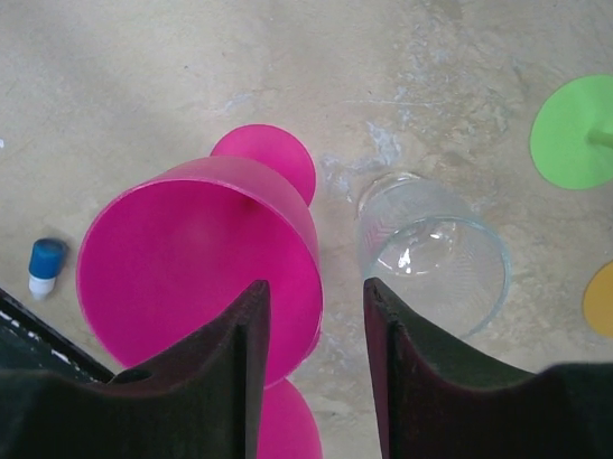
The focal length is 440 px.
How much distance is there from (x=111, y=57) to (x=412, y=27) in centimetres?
18.8

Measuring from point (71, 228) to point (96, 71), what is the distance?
4.49 inches

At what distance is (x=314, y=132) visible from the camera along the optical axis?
29.0 centimetres

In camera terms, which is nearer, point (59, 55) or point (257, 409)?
point (257, 409)

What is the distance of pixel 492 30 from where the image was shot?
0.868 feet

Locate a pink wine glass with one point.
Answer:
[198,260]

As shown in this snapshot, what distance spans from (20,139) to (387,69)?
24.8 centimetres

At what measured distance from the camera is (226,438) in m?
0.075

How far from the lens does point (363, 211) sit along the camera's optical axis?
29.6 centimetres

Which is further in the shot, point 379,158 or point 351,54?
point 379,158

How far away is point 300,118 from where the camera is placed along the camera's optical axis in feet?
0.943

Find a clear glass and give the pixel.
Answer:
(435, 255)

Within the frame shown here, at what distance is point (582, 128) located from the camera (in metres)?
0.280

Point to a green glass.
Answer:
[591, 131]

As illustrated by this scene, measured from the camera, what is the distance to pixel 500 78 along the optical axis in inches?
10.79

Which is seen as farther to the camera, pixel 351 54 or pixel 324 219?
pixel 324 219

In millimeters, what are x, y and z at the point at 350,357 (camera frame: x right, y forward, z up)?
(35, 353, -103)

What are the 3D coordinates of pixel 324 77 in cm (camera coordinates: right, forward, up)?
(1.1, 27.8, 9.6)

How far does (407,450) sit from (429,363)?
1.4cm

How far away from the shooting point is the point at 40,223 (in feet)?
1.051
